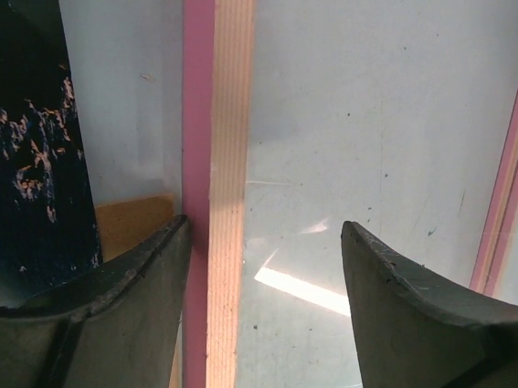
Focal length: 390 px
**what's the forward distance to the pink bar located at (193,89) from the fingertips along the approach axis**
2.7 cm

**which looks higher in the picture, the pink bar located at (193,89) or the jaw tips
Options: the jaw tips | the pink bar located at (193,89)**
the pink bar located at (193,89)

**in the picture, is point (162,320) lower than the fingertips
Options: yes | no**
yes

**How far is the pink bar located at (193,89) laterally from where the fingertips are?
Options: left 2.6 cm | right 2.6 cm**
left 2.6 cm

